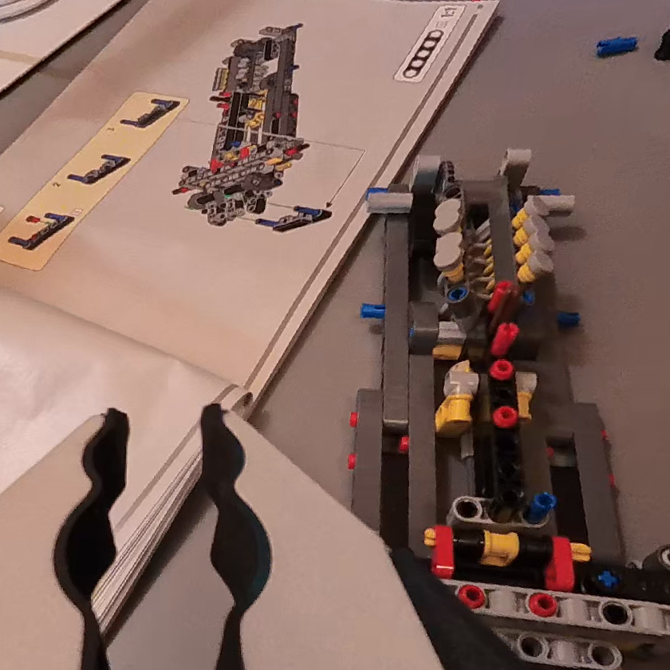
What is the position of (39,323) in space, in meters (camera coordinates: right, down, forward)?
(-0.111, -0.006, 0.230)

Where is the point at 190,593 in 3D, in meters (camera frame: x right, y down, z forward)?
(-0.044, 0.079, 0.182)

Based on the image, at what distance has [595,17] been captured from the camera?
387 mm

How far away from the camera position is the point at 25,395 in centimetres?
21.4

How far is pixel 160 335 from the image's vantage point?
0.247 m

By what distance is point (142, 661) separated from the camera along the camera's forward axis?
0.545ft

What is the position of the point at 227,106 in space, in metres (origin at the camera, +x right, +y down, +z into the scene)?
(-0.059, -0.108, 0.351)

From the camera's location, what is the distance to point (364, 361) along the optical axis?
246mm

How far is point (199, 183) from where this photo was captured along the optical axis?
1.019 feet

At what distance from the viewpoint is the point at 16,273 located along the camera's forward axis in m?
0.271

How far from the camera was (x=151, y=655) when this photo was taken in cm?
16.8

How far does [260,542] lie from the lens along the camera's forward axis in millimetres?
94

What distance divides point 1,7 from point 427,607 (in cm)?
47.2
